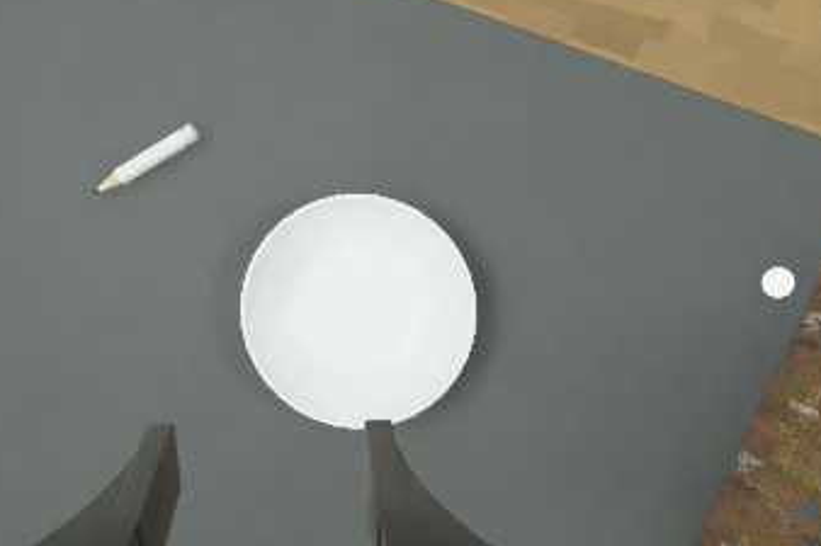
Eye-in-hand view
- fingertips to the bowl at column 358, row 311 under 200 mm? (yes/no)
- no
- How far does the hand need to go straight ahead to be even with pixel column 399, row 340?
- 295 mm ahead.
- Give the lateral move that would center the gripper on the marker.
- Looks like 116 mm to the left.
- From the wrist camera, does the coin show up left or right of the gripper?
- My answer: right.
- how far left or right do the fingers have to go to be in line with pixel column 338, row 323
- Best guess: 29 mm to the right.
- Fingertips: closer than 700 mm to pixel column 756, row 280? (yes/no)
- yes
